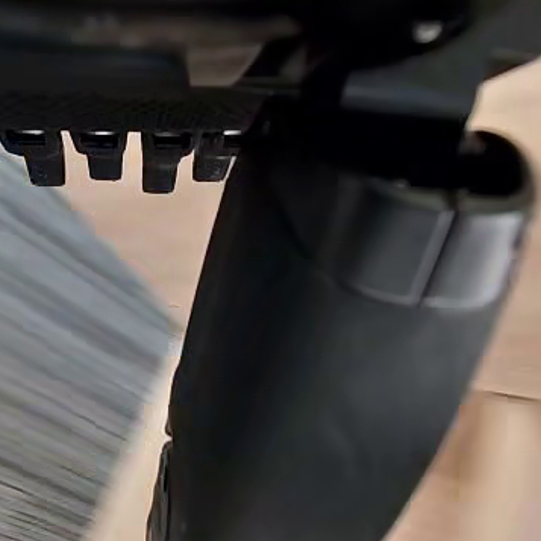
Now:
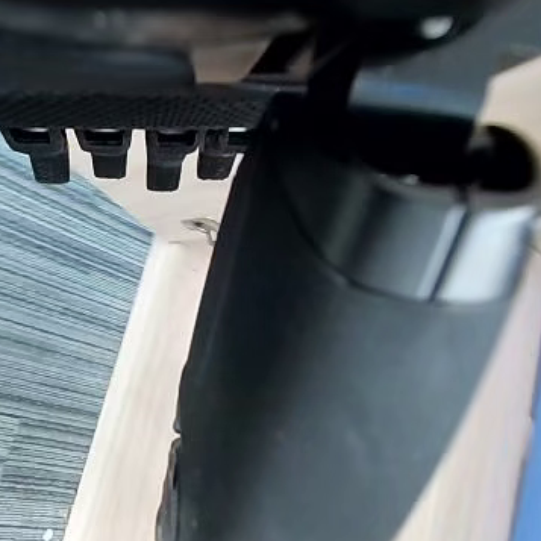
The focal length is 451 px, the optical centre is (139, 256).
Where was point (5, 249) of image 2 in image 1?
[48, 323]
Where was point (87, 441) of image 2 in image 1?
[87, 533]
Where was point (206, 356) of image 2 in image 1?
on the gripper
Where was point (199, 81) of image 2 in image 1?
on the gripper
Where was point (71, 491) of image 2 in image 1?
out of view
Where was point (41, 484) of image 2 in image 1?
out of view
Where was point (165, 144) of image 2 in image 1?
on the gripper
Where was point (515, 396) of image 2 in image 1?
out of view
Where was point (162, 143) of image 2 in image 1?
on the gripper
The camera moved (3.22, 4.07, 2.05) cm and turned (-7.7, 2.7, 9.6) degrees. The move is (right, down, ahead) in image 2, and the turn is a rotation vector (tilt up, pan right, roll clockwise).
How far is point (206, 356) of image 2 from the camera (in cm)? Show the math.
Match in image 1: it moves with the camera, so can't triangulate
Estimated depth ≈ 6.5 cm
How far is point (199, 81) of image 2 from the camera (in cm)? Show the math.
Match in image 1: it moves with the camera, so can't triangulate
Estimated depth ≈ 6.0 cm
